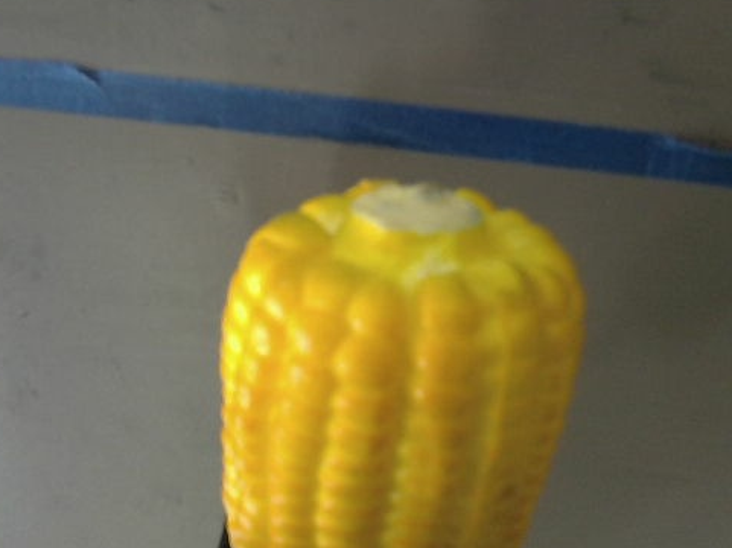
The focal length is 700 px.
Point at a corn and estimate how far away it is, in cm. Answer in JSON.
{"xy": [402, 343], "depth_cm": 8.5}
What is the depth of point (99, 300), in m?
0.177
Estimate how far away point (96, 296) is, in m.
0.177
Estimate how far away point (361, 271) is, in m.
0.089
